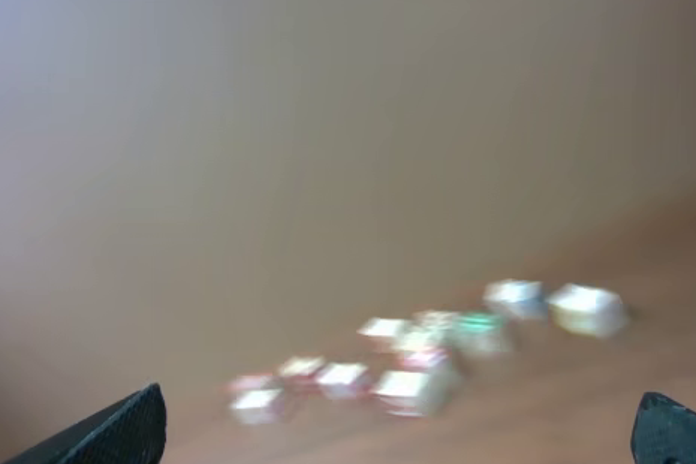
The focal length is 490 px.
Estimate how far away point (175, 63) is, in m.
0.60
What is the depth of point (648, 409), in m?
0.09
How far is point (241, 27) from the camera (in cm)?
57.1
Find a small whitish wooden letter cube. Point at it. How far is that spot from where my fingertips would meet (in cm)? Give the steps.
Where the fingertips would meet: at (398, 414), depth ≈ 9.5 cm
Small whitish wooden letter cube: at (588, 307), depth ≈ 42.5 cm
Forward = object depth − fingertip depth = 42.5 − 9.5 = 33.0 cm
Right of the fingertips ≈ 16.7 cm
Down from the fingertips ≈ 2.8 cm
Straight-line distance = √(forward² + right² + down²) = √(33.0² + 16.7² + 2.8²) = 37.1 cm
